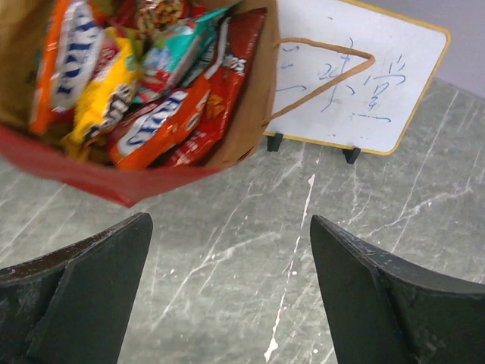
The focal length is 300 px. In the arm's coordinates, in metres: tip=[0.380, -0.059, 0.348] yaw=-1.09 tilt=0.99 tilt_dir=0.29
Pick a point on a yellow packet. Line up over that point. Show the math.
Yellow packet: at (107, 98)
Going straight down, the gripper lands at: (188, 214)
Error right in the image ≈ -0.093 m
Error up in the image ≈ 0.109 m
Image right, in the arm's axes = (cos(yaw), sin(yaw)) = (cos(-1.09), sin(-1.09)) = (0.462, -0.887)
Image up, in the arm's axes = (-sin(yaw), cos(yaw)) = (0.887, 0.462)
Move = error right × image right + error up × image up = -0.093 × (0.462, -0.887) + 0.109 × (0.887, 0.462) = (0.054, 0.133) m
New position = tip + move = (0.380, -0.059) + (0.054, 0.133) = (0.434, 0.074) m
Distance to move = √(0.054² + 0.133²) = 0.144 m
Already lined up (within 0.02 m)? 0.144 ≥ 0.02, so no
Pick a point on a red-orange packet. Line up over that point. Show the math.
Red-orange packet: at (164, 123)
Going straight down, the gripper lands at: (188, 214)
Error right in the image ≈ -0.042 m
Error up in the image ≈ 0.093 m
Image right, in the arm's axes = (cos(yaw), sin(yaw)) = (cos(-1.09), sin(-1.09)) = (0.462, -0.887)
Image up, in the arm's axes = (-sin(yaw), cos(yaw)) = (0.887, 0.462)
Move = error right × image right + error up × image up = -0.042 × (0.462, -0.887) + 0.093 × (0.887, 0.462) = (0.063, 0.080) m
New position = tip + move = (0.380, -0.059) + (0.063, 0.080) = (0.443, 0.021) m
Distance to move = √(0.063² + 0.080²) = 0.102 m
Already lined up (within 0.02 m)? 0.102 ≥ 0.02, so no
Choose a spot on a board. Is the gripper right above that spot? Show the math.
Board: at (366, 113)
Going straight down, the gripper lands at: (188, 214)
Error right in the image ≈ 0.283 m
Error up in the image ≈ 0.168 m
Image right, in the arm's axes = (cos(yaw), sin(yaw)) = (cos(-1.09), sin(-1.09)) = (0.462, -0.887)
Image up, in the arm's axes = (-sin(yaw), cos(yaw)) = (0.887, 0.462)
Move = error right × image right + error up × image up = 0.283 × (0.462, -0.887) + 0.168 × (0.887, 0.462) = (0.280, -0.173) m
New position = tip + move = (0.380, -0.059) + (0.280, -0.173) = (0.660, -0.232) m
Distance to move = √(0.280² + (-0.173)²) = 0.329 m
Lined up (within 0.02 m)? 0.329 ≥ 0.02, so no
